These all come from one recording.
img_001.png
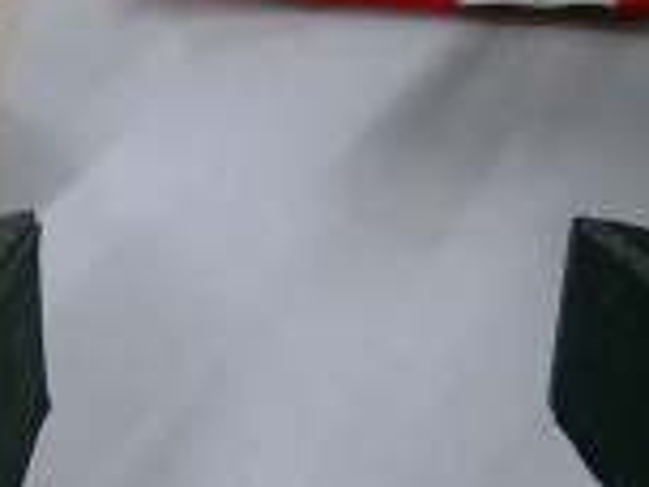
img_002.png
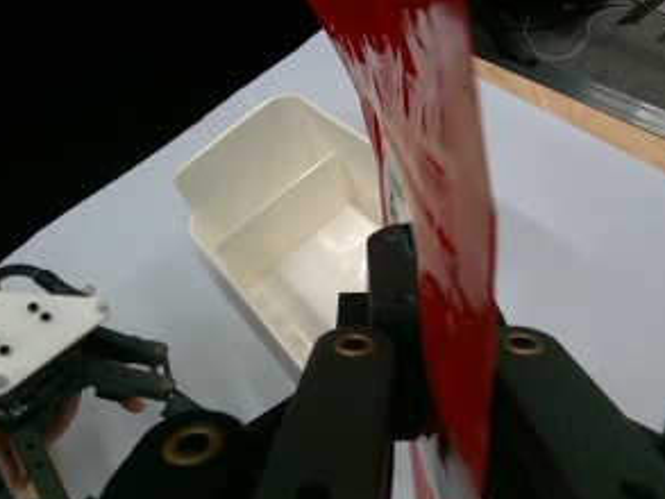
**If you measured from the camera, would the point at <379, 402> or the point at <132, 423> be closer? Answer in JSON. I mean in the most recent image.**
{"value": "point at <379, 402>"}

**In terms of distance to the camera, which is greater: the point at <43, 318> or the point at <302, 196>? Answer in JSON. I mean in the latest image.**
{"value": "point at <302, 196>"}

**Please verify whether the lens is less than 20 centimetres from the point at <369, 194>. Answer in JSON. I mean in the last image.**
{"value": false}

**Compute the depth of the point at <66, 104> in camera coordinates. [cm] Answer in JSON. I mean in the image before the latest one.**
{"value_cm": 20.9}

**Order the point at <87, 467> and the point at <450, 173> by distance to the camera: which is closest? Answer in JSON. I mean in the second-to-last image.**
{"value": "point at <87, 467>"}

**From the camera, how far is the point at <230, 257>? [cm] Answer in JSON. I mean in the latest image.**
{"value_cm": 39.9}

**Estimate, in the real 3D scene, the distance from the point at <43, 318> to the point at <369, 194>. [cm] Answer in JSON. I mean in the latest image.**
{"value_cm": 25.8}

